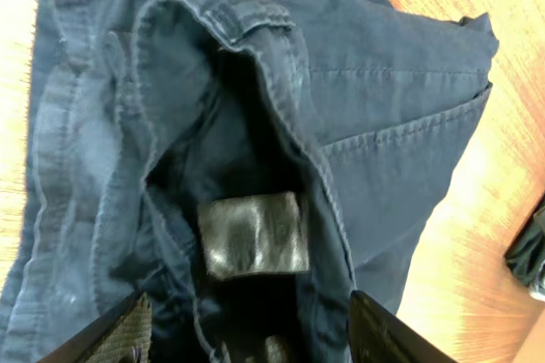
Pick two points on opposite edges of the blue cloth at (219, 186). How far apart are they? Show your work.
Physical size ≈ 22.3 cm
Opposite edges: (27, 186), (447, 186)
Apparent size = 447 - 27 = 420 px
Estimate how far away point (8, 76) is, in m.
0.136
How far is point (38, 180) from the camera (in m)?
0.149
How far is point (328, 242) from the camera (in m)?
0.110
